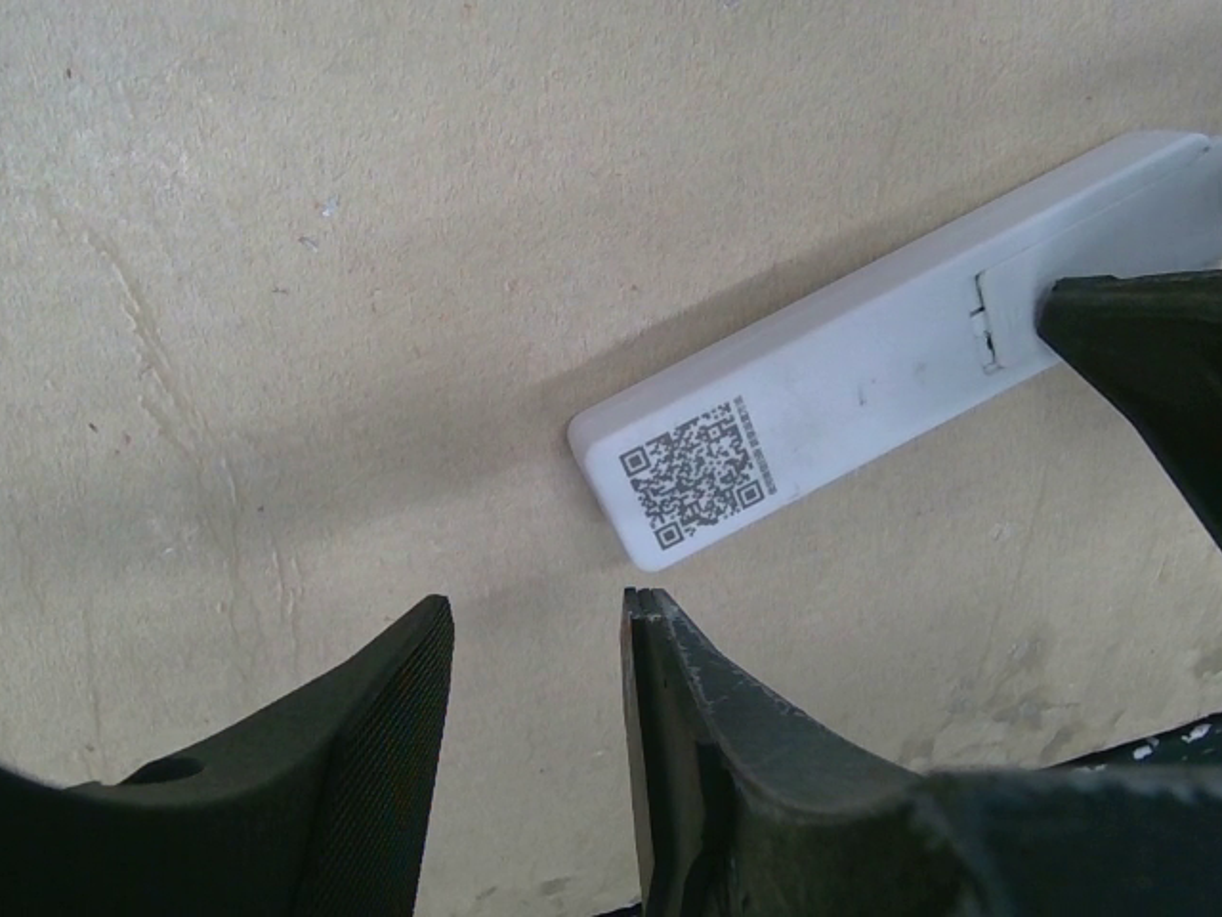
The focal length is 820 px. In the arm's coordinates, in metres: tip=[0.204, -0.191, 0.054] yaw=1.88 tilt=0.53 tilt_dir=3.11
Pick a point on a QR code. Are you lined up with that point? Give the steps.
QR code: pixel (699, 469)
Where the gripper would land: (516, 504)
Error right in the picture: about 0.036 m
Error up in the picture: about 0.015 m
Picture right, in the arm's axes = (cos(yaw), sin(yaw)) = (cos(1.88), sin(1.88)) = (-0.304, 0.953)
Picture up, in the arm's axes = (-sin(yaw), cos(yaw)) = (-0.953, -0.304)
Move = error right * picture right + error up * picture up = 0.036 * (-0.304, 0.953) + 0.015 * (-0.953, -0.304) = (-0.025, 0.030) m
New position = tip + move = (0.204, -0.191) + (-0.025, 0.030) = (0.179, -0.161) m
Distance to move = sqrt((-0.025)^2 + 0.030^2) = 0.039 m
Lined up (within 0.02 m)? 0.039 >= 0.02, so no
